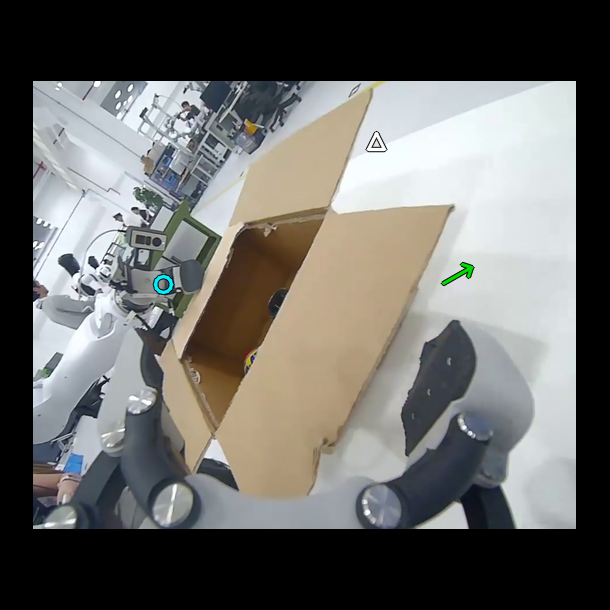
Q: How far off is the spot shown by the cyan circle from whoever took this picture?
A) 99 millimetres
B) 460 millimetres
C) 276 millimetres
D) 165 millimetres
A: B
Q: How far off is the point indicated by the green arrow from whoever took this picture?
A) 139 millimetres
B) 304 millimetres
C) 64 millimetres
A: B
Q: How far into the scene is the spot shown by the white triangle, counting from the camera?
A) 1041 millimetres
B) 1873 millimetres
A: B
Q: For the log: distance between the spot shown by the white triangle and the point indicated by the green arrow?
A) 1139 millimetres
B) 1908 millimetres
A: B
